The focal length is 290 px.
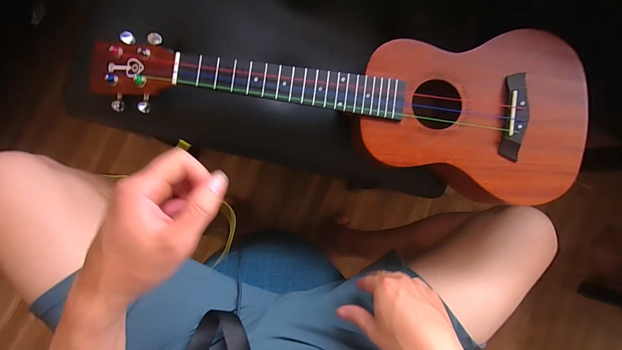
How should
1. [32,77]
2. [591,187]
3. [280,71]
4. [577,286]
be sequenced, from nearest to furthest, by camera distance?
[280,71] → [32,77] → [577,286] → [591,187]

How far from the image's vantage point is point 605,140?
110.5 centimetres

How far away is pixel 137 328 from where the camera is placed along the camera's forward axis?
35.2 cm

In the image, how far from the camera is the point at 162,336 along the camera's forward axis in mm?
356

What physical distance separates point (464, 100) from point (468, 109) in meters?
0.01

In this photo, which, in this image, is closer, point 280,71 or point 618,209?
point 280,71

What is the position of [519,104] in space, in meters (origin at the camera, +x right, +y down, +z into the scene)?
(0.244, -0.083, 0.335)

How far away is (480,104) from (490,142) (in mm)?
47

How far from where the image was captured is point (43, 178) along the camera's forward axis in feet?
1.18

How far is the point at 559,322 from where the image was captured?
1.07 meters

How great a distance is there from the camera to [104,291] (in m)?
0.20

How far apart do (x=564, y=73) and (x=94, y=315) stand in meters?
0.53

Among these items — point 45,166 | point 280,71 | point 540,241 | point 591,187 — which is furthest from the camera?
point 591,187

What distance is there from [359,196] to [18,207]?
0.78m

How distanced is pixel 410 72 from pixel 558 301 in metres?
1.25

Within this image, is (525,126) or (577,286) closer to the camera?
(525,126)

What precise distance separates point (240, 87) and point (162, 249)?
0.666 ft

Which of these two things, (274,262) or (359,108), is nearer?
(359,108)

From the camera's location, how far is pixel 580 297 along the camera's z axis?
1067 millimetres

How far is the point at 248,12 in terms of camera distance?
1.344 ft

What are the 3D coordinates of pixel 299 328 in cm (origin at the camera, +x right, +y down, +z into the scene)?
(-1.5, 20.6, 38.5)

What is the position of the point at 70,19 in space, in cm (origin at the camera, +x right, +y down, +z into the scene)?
(-69.8, -45.2, 83.2)

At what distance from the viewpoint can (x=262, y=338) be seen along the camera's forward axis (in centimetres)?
36.5
